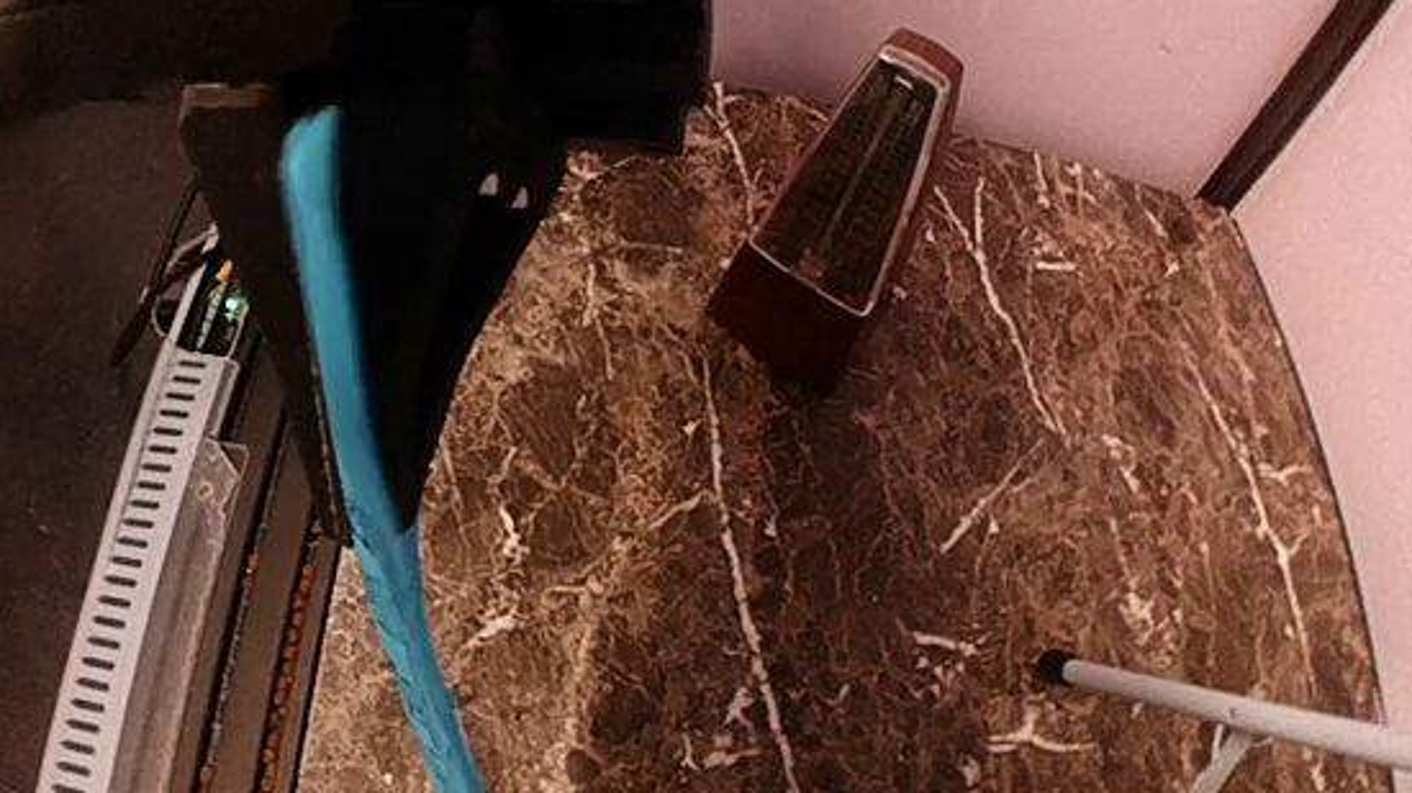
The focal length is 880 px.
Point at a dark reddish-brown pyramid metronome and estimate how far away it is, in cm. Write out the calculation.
Position in the image: (840, 211)
Edge pixels: (792, 174), (912, 244)
Apparent size = √((912 - 792)² + (244 - 174)²) = 139 px
Real size ≈ 7.2 cm
Depth = focal length · real size / apparent size = 880 · 7.2 / 139 = 45.6 cm
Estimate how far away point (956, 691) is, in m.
0.417
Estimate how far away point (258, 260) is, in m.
0.125
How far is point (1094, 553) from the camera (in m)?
0.468
